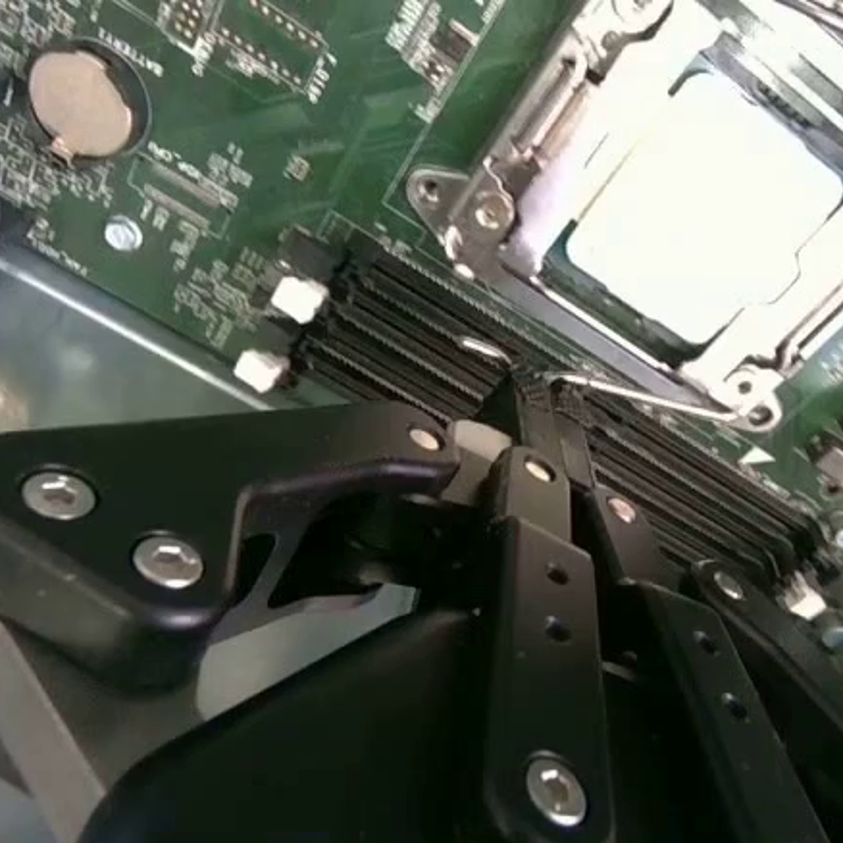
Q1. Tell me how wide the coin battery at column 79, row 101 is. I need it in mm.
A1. Roughly 23 mm.

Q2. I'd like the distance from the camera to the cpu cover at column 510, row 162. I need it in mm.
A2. Roughly 149 mm.

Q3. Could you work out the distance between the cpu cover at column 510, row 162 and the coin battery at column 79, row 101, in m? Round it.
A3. Roughly 0.08 m.

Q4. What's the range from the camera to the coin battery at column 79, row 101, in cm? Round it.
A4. Roughly 15 cm.

